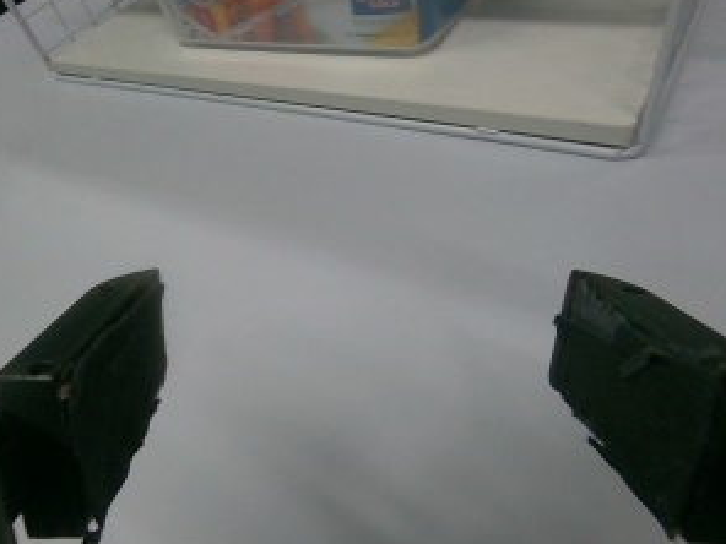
> How far does the container seen at (327, 15) lie from the point of view of this shot? Round it.
11 inches.
> At what distance from the camera does the spot at (364, 55) appear? Round it.
11 inches.
> Is the spot at (450, 398) in excess of 10 inches from the lens?
No.
> Estimate depth: the spot at (391, 204). Round it.
9 inches.
